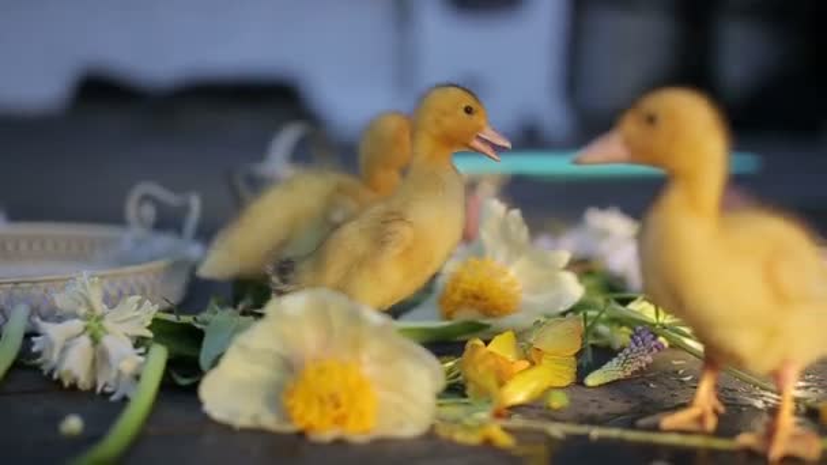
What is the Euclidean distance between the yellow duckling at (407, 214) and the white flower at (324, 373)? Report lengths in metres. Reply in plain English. Taking depth into account, the yellow duckling at (407, 214) and the white flower at (324, 373) are 0.124m apart.
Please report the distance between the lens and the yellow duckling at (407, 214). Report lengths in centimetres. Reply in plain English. Along the camera's viewing axis, the yellow duckling at (407, 214) is 89.7cm out.
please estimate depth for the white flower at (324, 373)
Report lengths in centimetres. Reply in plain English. The white flower at (324, 373) lies at roughly 80.0cm from the camera.
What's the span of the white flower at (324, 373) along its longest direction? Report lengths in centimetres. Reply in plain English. The longest visible dimension of the white flower at (324, 373) is 10.0cm.
